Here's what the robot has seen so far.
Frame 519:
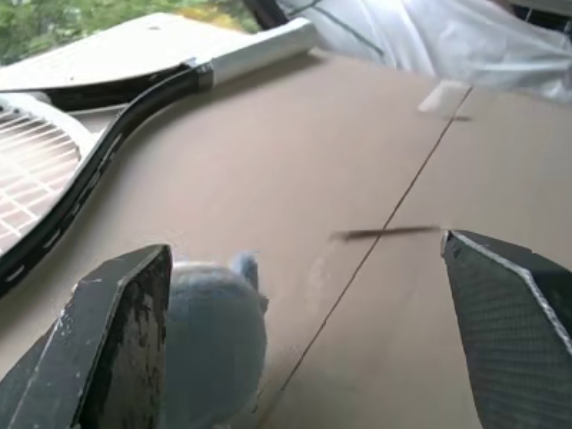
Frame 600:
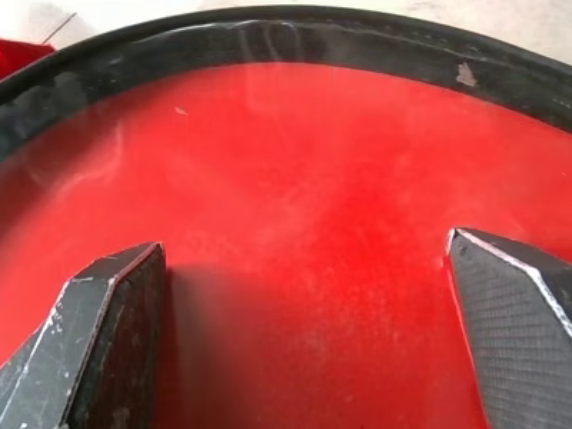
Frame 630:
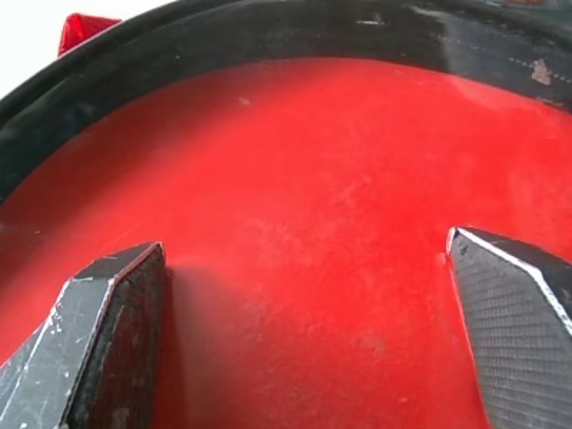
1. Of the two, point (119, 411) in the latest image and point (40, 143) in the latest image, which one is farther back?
point (40, 143) in the latest image
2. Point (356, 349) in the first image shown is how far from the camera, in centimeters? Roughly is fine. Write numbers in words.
twenty-six centimetres
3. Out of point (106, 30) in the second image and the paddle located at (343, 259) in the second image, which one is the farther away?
point (106, 30) in the second image
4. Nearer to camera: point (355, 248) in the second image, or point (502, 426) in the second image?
point (502, 426) in the second image
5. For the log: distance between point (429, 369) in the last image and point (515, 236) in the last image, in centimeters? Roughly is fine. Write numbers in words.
three centimetres
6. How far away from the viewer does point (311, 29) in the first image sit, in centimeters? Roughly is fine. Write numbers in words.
fifty-seven centimetres
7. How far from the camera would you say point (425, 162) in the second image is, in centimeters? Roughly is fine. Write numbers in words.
twelve centimetres
